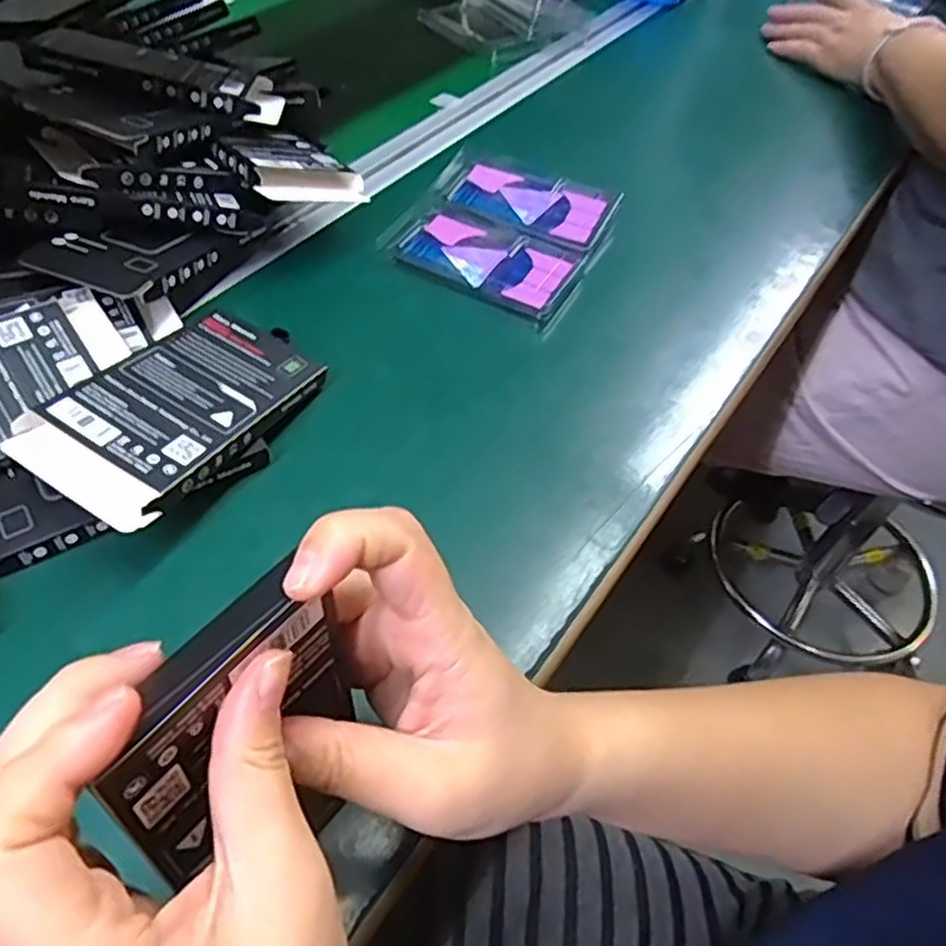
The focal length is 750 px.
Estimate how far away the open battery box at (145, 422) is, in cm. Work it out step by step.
Edge pixels: (57, 492), (284, 338)
True size ≈ 14.0 cm
Apparent size = √((284 − 57)² + (492 − 338)²) = 274 px
Depth = focal length × true size / apparent size = 750 × 14.0 / 274 = 38.3 cm
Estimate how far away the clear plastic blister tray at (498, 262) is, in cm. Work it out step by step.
Edge pixels: (409, 225), (568, 298)
True size ≈ 12.0 cm
Apparent size = √((568 − 409)² + (298 − 225)²) = 175 px
Depth = focal length × true size / apparent size = 750 × 12.0 / 175 = 51.4 cm
